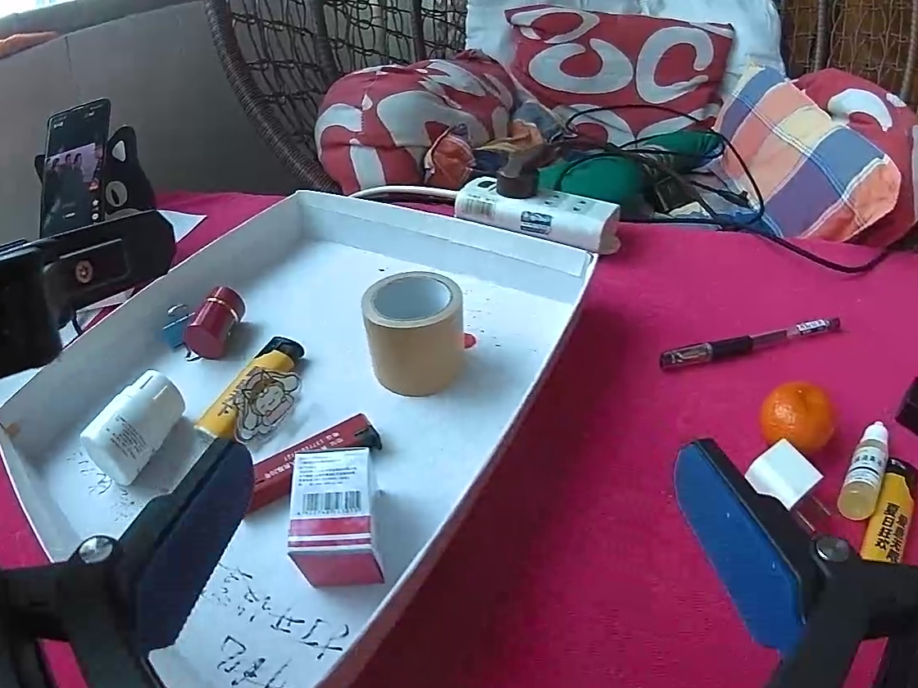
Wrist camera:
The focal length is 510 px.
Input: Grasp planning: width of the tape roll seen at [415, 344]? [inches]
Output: 1.9 inches.
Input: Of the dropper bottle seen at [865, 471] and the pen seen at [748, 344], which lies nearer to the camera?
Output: The dropper bottle.
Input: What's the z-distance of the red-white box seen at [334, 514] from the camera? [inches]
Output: 6.7 inches.
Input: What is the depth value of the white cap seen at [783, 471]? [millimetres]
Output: 176 millimetres.
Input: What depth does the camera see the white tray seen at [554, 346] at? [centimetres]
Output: 23.4 centimetres.
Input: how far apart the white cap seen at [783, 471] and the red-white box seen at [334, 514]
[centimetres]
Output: 18.5 centimetres.
